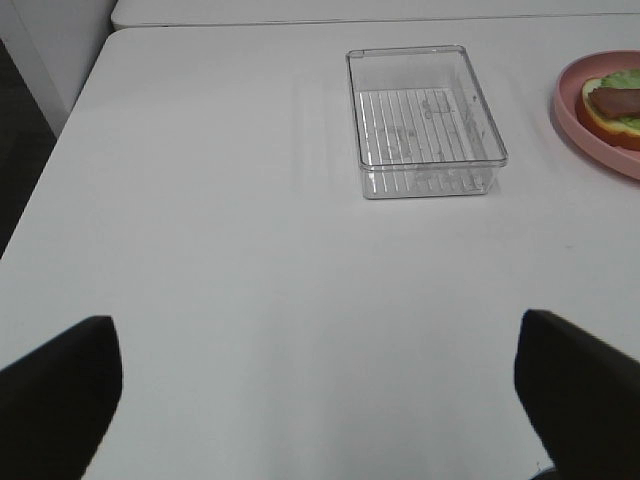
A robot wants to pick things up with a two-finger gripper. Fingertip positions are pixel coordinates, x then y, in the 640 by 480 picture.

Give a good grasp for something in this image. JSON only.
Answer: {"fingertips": [[451, 123], [498, 119]]}

